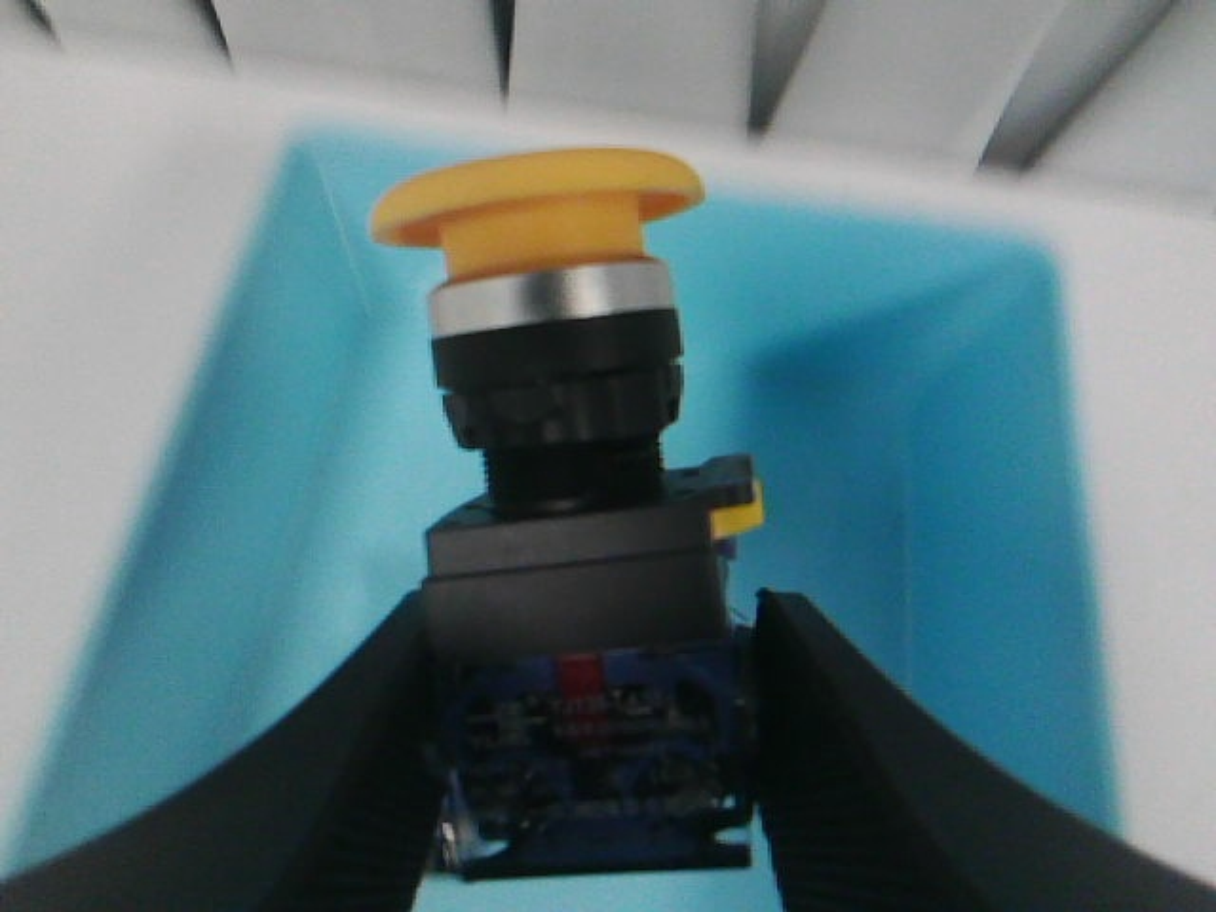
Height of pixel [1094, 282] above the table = 0mm.
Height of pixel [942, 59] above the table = 70mm.
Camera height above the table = 330mm.
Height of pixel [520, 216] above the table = 243mm.
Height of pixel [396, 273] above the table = 35mm.
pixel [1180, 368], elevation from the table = 0mm.
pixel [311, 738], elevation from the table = 242mm.
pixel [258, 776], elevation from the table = 247mm.
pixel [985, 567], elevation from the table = 56mm.
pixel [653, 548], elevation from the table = 236mm.
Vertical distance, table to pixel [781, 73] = 19mm.
